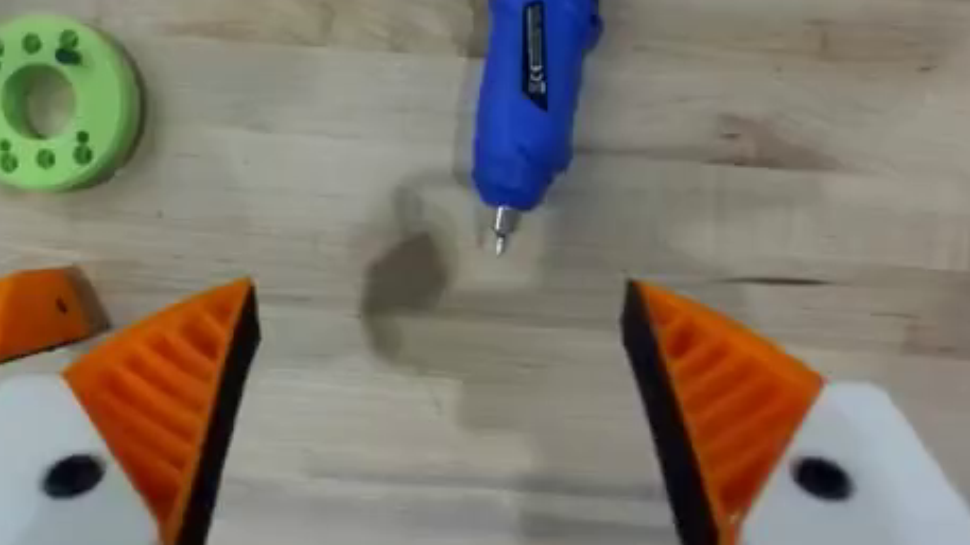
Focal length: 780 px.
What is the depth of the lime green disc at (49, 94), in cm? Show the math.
True span ≈ 8.7 cm
Edge pixels: (49, 15), (49, 189)
Span in the image = 189 - 15 = 174 px
Distance from the camera = focal length · true span / span in the image = 780 · 8.7 / 174 = 39.0 cm
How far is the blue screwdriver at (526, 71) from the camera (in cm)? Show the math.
True span ≈ 4.5 cm
Edge pixels: (485, 66), (580, 78)
Span in the image = √((580 - 485)² + (78 - 66)²) = 96 px
Distance from the camera = focal length · true span / span in the image = 780 · 4.5 / 96 = 36.6 cm
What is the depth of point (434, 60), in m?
0.405
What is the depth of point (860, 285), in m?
0.408
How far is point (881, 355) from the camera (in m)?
0.410
